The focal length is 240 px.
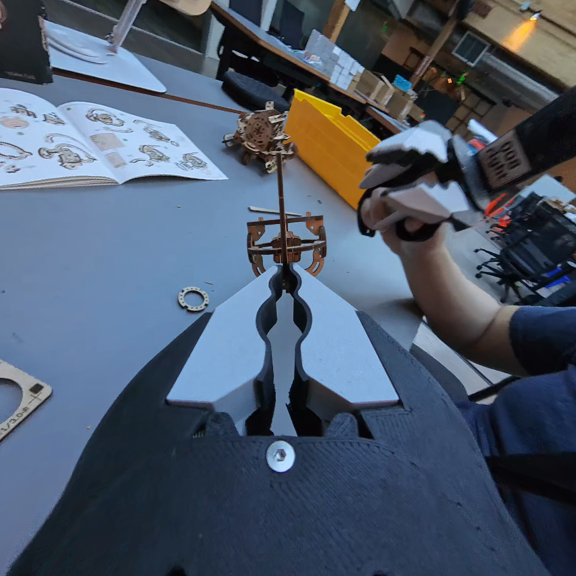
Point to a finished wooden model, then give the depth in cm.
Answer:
(261, 135), 39.9 cm

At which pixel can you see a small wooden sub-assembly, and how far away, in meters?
[285, 241], 0.141 meters

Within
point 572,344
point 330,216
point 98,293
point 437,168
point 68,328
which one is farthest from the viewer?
point 330,216

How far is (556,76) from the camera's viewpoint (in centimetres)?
471.6

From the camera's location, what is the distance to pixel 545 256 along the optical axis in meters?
2.650

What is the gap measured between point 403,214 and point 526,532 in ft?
0.768

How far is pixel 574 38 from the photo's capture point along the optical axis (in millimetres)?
4455

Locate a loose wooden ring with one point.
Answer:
(193, 298)

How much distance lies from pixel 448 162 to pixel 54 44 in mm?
560

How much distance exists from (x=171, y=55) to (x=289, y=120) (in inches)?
155.54

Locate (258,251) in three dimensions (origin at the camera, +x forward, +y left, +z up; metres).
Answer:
(0.153, 0.018, 0.023)

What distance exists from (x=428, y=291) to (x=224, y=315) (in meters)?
0.343

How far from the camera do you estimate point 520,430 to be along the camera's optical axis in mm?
214

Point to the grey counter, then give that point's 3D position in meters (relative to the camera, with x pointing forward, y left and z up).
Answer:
(124,249), at (0.214, 0.144, 0.034)

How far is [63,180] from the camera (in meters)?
0.221

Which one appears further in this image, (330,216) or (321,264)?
(330,216)

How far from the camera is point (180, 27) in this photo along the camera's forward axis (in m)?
3.579

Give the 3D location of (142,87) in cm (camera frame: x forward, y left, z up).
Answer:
(41.2, 24.8, 34.2)

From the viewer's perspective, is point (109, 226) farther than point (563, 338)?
No

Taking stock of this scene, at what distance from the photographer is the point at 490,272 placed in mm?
3308

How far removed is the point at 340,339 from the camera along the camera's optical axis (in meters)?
0.083

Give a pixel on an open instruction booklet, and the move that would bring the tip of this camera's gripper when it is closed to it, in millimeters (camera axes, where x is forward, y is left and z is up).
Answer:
(93, 143), offset (120, 219, 149)
